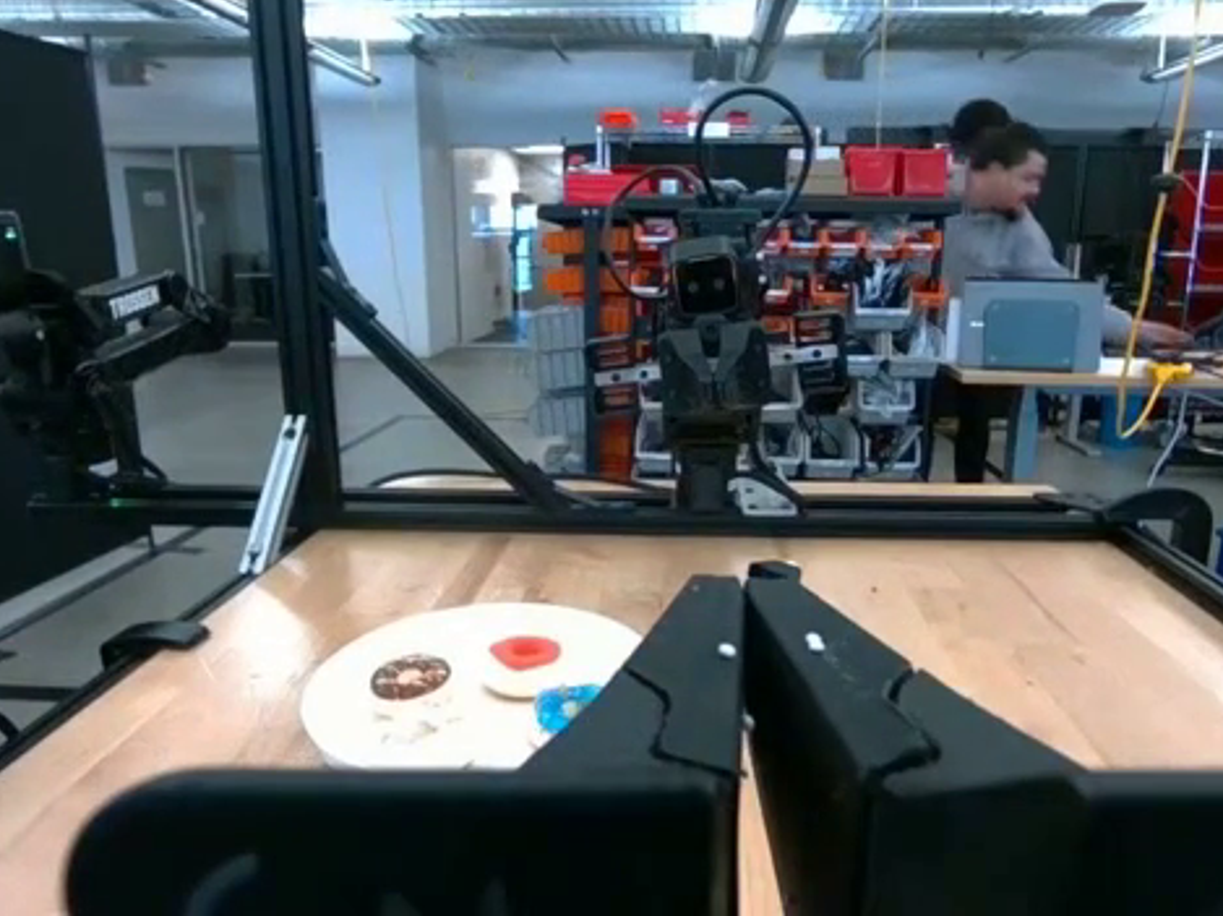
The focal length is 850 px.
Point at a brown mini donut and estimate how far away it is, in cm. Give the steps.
Position in the image: (410, 677)
Endpoints: (371, 687), (449, 667)
Apparent span = √((449 - 371)² + (687 - 667)²) = 81 px
Physical span ≈ 4.5 cm
Depth = focal length × physical span / apparent span = 850 × 4.5 / 81 = 47.2 cm
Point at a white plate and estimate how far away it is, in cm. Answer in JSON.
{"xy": [481, 724], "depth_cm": 45.1}
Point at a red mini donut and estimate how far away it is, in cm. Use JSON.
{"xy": [522, 653], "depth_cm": 50.0}
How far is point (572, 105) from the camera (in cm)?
486.0
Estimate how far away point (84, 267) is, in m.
2.688
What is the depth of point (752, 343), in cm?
57.8
